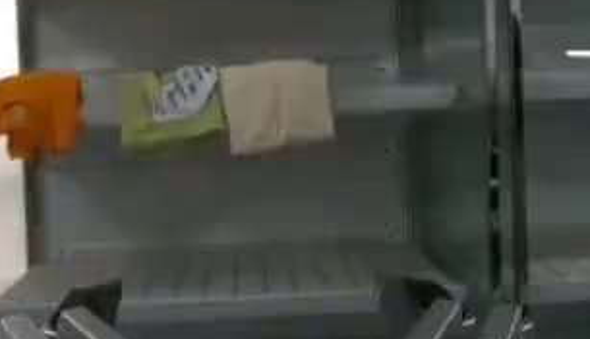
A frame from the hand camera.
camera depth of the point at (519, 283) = 108.7 centimetres
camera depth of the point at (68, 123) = 111.3 centimetres
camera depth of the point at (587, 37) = 154.3 centimetres
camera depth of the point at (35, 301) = 116.1 centimetres
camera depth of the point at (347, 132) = 152.5 centimetres
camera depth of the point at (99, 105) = 115.3 centimetres
